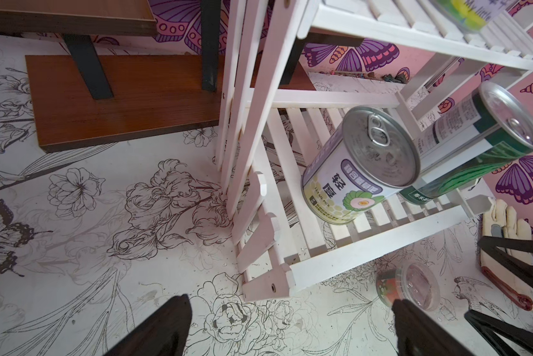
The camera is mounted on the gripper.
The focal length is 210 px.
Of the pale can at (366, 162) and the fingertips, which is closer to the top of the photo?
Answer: the pale can at (366, 162)
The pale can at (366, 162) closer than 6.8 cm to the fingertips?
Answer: nope
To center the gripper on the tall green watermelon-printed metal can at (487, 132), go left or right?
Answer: right
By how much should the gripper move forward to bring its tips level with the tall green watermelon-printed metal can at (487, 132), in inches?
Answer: 5 in
